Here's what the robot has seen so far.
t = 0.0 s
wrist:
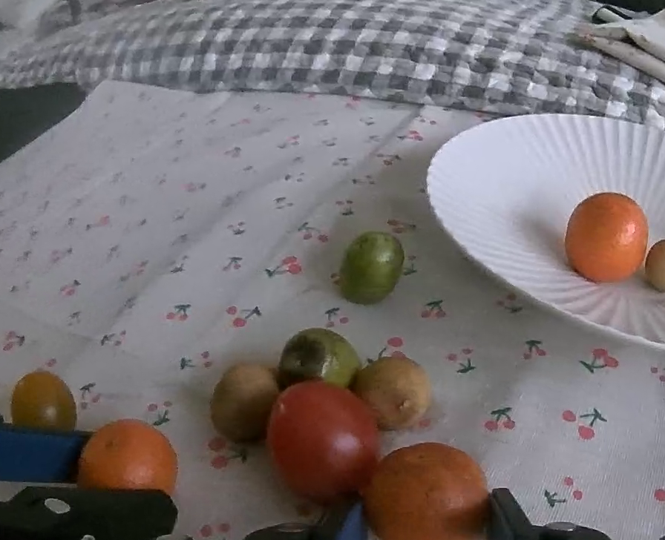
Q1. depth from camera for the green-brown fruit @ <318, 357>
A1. 7.5 in

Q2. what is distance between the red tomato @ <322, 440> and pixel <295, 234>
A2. 6.2 in

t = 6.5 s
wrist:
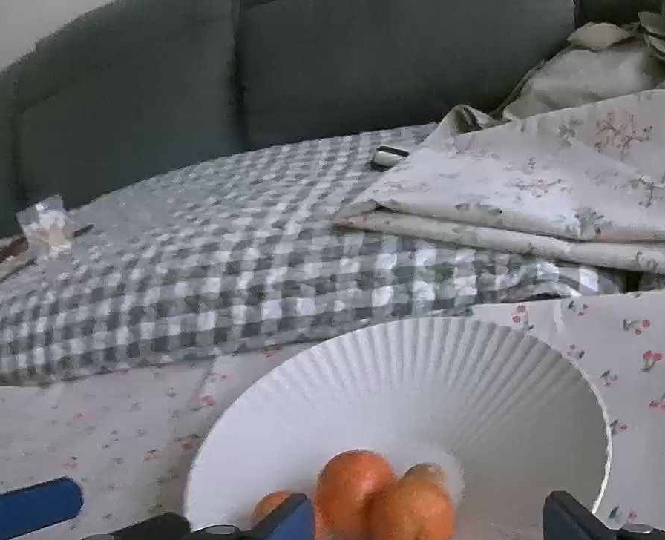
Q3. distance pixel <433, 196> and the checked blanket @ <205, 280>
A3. 8.2 in

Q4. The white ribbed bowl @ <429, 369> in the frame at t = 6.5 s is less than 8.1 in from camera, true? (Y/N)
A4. N

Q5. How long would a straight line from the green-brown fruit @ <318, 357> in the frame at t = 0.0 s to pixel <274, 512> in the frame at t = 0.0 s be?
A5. 2.2 in

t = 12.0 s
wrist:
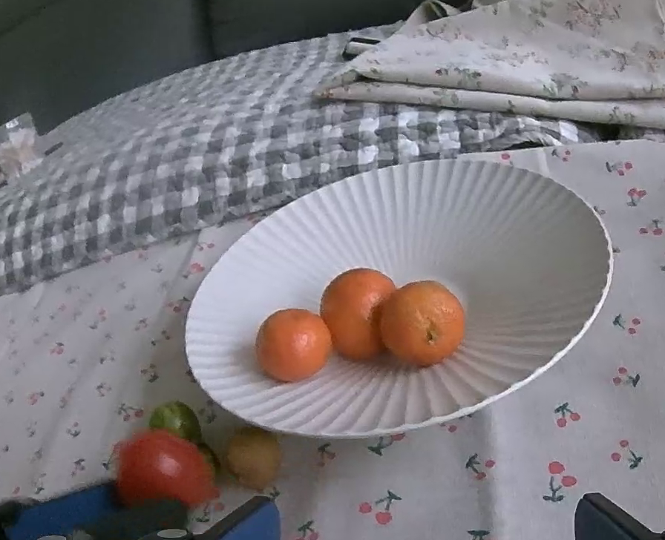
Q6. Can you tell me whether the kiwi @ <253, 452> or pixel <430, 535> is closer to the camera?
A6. Pixel <430, 535>

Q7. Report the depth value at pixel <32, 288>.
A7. 20.1 in

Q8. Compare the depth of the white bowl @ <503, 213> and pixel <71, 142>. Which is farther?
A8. Pixel <71, 142>

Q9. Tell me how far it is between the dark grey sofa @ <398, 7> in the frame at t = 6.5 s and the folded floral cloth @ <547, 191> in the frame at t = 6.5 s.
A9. 20.6 in

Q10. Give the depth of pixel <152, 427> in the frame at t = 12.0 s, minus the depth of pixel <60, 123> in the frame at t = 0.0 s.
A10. -11.2 in

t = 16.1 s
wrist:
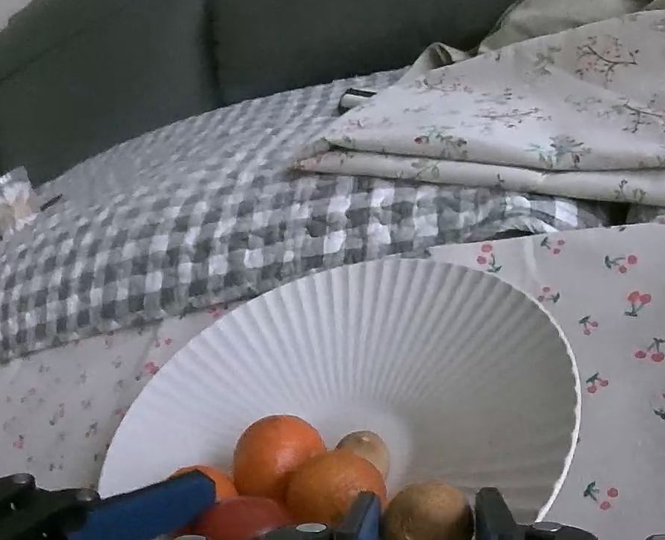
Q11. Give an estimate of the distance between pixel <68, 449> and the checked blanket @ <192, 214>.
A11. 8.3 in

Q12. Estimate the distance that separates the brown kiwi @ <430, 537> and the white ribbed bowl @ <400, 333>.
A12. 6.4 in

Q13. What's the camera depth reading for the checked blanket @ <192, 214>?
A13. 17.8 in

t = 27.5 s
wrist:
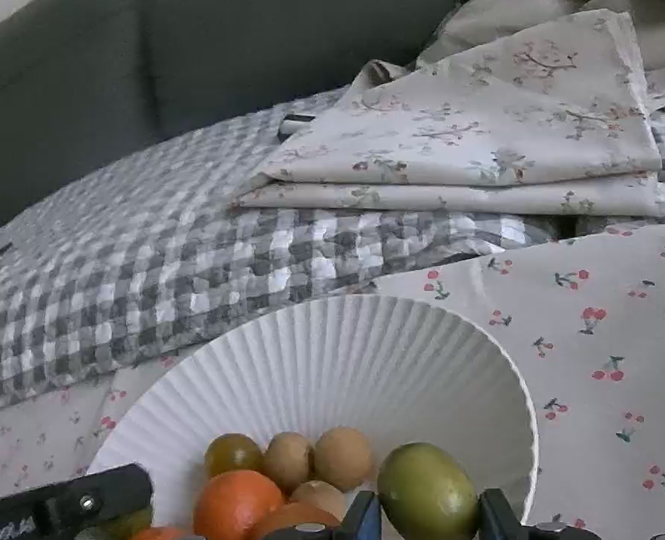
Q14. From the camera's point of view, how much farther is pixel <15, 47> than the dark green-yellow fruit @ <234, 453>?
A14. 27.7 in

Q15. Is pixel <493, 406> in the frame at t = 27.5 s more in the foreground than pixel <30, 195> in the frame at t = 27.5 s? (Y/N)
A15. Y

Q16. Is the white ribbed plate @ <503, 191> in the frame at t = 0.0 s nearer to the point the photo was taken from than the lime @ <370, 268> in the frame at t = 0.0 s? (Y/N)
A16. N

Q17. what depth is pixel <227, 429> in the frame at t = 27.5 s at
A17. 10.8 in

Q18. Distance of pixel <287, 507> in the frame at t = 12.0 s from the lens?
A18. 8.7 in

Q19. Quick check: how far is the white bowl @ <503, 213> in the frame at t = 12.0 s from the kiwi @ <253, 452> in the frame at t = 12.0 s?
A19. 7.4 in

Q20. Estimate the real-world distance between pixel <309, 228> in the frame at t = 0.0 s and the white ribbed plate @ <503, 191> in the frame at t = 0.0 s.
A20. 4.1 in

